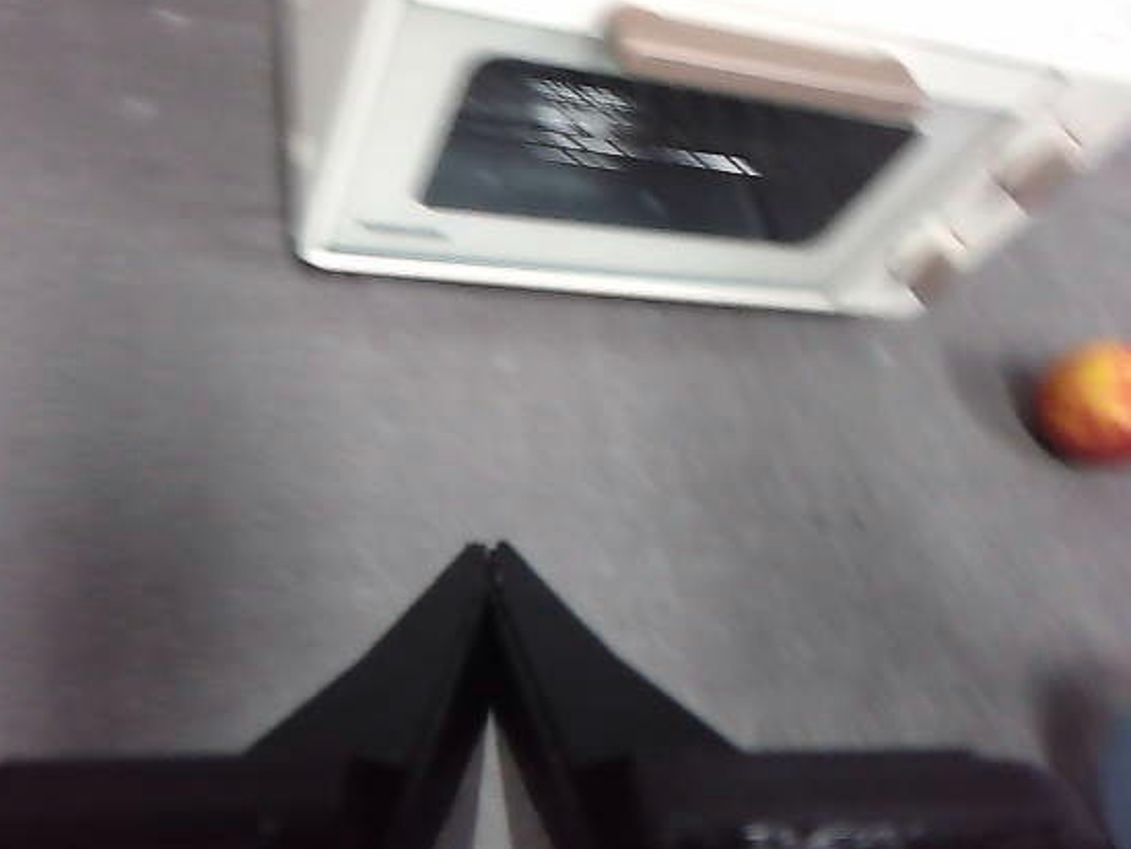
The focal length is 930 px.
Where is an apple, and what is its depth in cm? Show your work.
Location: (1086, 402)
Opposite edges: (1080, 347), (1080, 462)
Size in the image = 462 − 347 = 115 px
Real size ≈ 7.0 cm
Distance from the camera = focal length × real size ÷ size in the image = 930 × 7.0 ÷ 115 = 56.6 cm
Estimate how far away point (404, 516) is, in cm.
41.3
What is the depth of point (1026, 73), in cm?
39.9
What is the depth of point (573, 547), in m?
0.433
